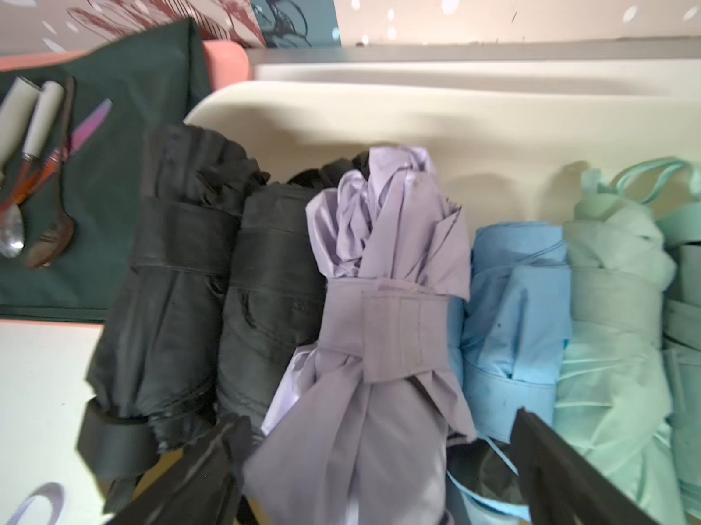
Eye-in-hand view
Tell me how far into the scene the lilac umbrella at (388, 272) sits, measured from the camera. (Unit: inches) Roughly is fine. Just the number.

5

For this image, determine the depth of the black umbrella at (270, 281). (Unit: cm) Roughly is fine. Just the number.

15

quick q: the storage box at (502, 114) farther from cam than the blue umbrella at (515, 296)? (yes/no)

Yes.

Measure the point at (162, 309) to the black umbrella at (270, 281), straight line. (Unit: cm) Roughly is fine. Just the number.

5

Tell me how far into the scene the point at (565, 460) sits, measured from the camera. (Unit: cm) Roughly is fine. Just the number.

7

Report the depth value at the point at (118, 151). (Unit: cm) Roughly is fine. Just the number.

31

